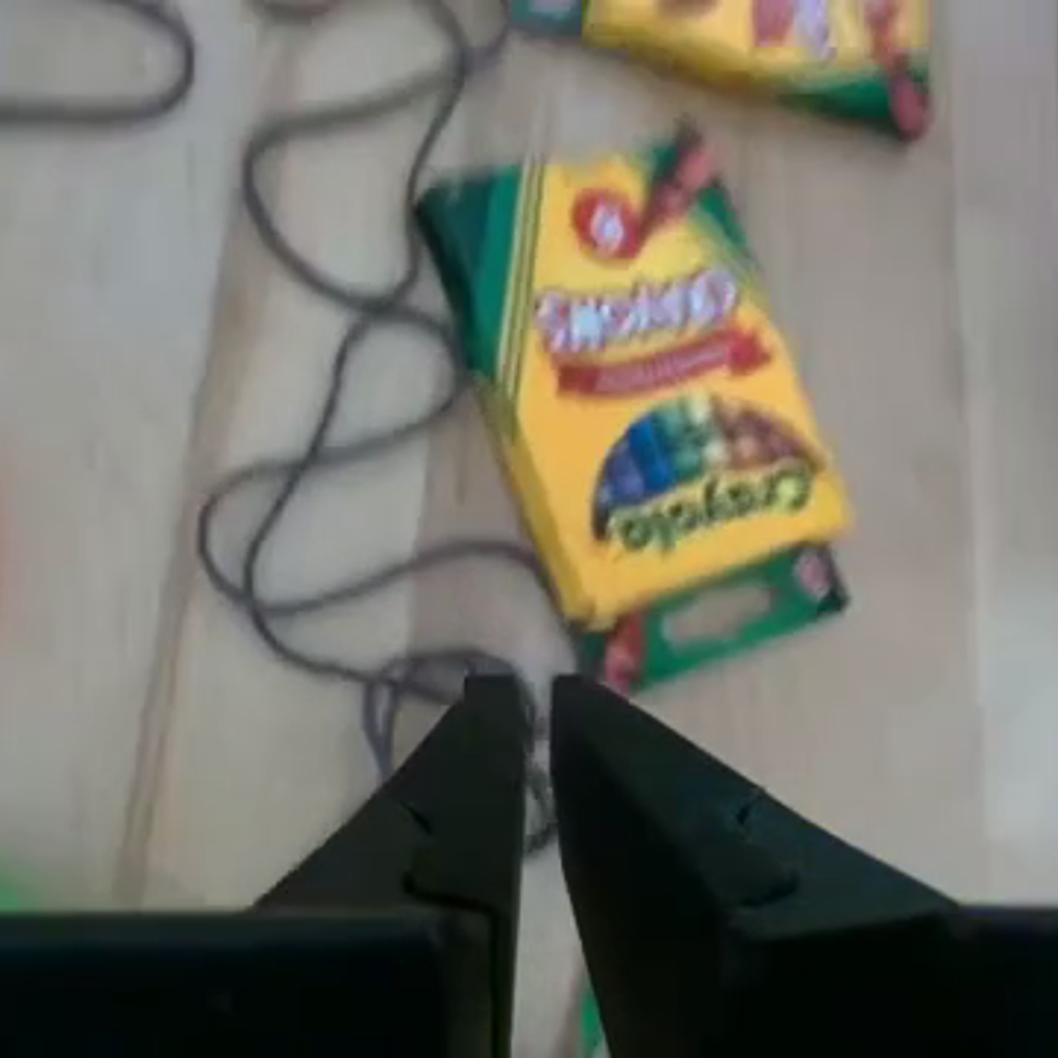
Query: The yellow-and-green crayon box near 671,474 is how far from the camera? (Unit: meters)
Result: Estimated at 0.197 meters.
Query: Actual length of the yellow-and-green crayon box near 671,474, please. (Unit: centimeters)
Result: Somewhere around 11.1 centimeters.
